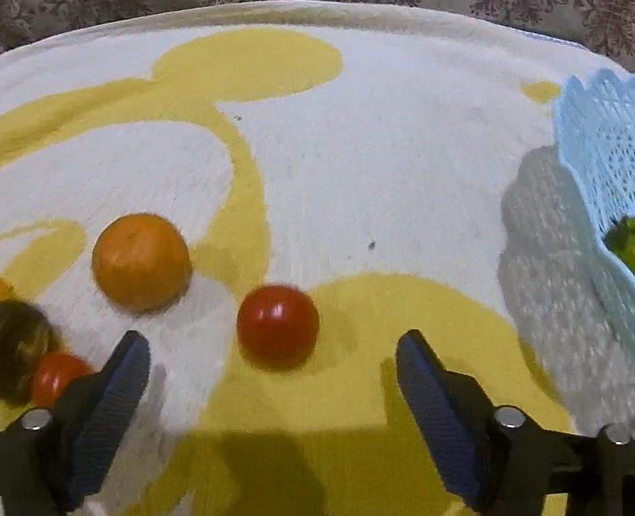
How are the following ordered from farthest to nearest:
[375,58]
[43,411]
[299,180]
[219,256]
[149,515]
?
1. [375,58]
2. [299,180]
3. [219,256]
4. [149,515]
5. [43,411]

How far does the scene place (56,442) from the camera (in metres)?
0.06

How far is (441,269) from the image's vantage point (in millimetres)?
164

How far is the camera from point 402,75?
25.8cm

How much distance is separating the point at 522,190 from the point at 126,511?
22.0 cm

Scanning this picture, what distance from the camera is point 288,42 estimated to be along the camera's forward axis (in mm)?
299

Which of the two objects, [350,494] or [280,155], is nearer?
[350,494]

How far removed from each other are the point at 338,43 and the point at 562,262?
0.24 m

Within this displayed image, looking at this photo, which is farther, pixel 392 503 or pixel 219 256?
pixel 219 256

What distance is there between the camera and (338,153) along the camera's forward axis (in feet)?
0.68

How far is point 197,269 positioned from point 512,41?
304 millimetres

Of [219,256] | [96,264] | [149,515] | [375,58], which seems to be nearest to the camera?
[149,515]

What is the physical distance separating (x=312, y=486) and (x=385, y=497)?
0.078ft

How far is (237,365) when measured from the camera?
142mm

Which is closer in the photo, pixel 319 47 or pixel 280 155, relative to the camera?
pixel 280 155

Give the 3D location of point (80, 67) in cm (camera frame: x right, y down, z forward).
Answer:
(-20.5, -16.7, 28.2)

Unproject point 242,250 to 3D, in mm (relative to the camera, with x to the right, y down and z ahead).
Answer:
(-32, -3, 173)

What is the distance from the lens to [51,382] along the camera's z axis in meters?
0.11

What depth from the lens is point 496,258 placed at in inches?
6.50

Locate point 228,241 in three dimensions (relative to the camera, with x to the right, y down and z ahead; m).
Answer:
(-0.039, -0.007, 0.175)

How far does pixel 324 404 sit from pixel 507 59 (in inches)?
11.01

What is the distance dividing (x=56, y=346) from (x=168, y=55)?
258mm

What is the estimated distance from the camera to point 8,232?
0.18 metres
